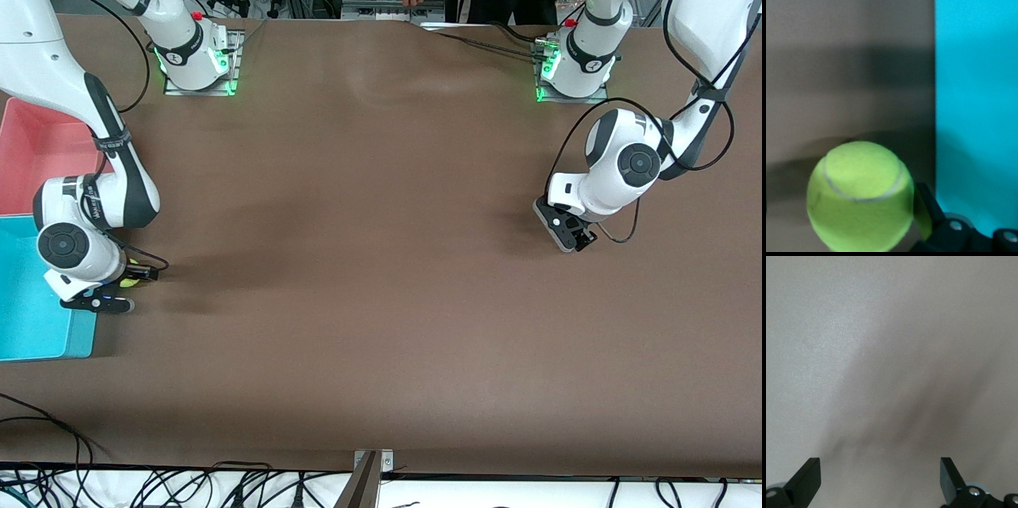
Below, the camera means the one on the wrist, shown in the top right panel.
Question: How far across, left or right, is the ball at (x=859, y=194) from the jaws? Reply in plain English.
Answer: Probably 1.1 cm to the right.

